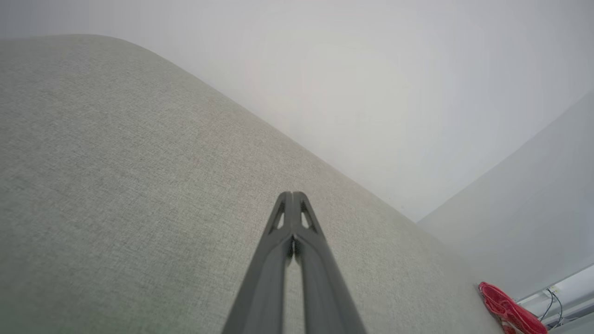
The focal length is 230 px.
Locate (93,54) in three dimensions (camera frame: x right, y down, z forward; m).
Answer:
(-0.292, -0.152, 0.315)

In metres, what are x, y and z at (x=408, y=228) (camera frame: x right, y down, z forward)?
(0.230, 0.143, 0.466)

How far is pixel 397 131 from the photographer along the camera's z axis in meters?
0.66

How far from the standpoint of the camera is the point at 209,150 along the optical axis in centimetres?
29.1

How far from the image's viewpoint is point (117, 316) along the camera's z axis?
135 mm

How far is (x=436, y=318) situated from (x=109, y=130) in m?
0.47

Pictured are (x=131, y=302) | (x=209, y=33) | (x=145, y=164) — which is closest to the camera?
(x=131, y=302)

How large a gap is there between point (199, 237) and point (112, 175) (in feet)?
0.30

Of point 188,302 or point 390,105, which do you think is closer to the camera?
point 188,302

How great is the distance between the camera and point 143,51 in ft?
1.36

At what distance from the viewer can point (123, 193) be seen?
188 mm

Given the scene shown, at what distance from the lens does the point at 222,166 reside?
0.28 meters

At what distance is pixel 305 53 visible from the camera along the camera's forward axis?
56.7 cm

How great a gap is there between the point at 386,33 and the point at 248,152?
0.44 meters

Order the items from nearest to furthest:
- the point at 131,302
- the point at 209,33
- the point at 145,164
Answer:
the point at 131,302
the point at 145,164
the point at 209,33

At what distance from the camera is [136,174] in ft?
0.68

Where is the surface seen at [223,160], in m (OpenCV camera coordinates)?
(-0.093, 0.001, 0.290)

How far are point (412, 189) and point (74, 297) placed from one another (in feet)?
2.73

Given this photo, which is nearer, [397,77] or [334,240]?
[334,240]

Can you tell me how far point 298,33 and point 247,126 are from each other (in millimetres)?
298

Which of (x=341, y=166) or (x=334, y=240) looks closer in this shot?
(x=334, y=240)

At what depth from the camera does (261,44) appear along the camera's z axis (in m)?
0.56

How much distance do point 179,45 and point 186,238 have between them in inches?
21.86
